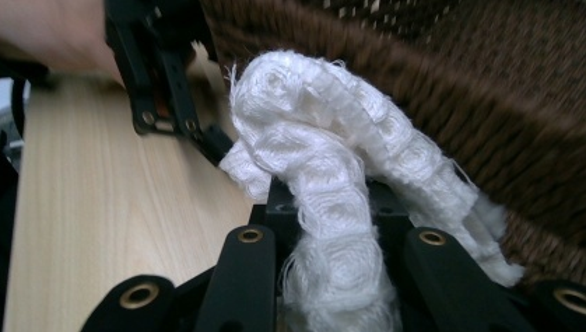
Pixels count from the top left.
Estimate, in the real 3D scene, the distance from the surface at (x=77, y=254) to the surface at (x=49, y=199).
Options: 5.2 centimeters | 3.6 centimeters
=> 5.2 centimeters
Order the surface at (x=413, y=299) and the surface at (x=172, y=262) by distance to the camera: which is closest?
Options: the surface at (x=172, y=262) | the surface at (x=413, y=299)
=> the surface at (x=413, y=299)
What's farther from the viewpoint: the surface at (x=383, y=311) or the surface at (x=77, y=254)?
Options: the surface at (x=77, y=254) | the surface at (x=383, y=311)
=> the surface at (x=77, y=254)
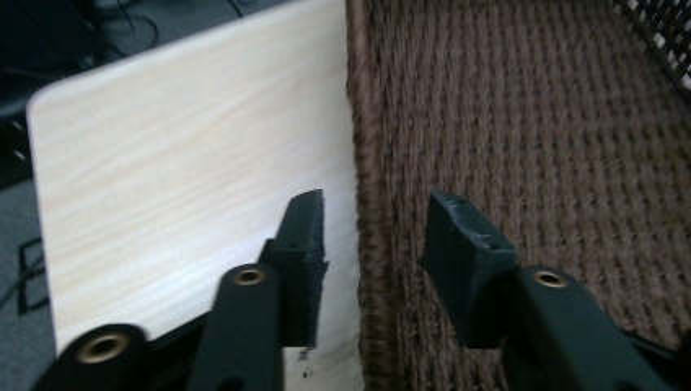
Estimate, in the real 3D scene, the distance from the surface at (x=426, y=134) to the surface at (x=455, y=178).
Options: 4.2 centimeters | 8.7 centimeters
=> 4.2 centimeters
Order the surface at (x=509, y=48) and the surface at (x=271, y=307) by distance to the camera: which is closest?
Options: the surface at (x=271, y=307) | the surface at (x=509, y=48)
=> the surface at (x=271, y=307)
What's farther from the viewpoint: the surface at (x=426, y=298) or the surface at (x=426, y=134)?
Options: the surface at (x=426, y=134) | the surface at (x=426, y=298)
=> the surface at (x=426, y=134)
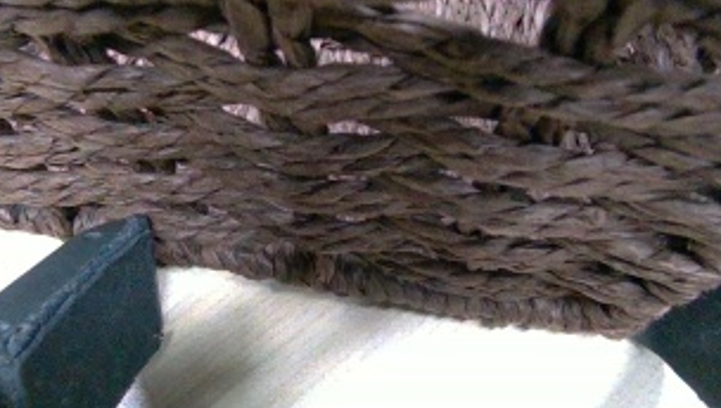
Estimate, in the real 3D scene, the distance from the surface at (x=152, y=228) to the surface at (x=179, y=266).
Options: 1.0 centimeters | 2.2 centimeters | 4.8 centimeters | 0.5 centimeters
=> 2.2 centimeters
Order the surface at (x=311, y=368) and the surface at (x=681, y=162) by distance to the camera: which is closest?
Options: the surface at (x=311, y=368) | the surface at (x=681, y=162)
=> the surface at (x=681, y=162)
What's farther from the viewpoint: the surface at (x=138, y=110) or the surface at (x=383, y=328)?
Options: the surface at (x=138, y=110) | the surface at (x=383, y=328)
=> the surface at (x=383, y=328)
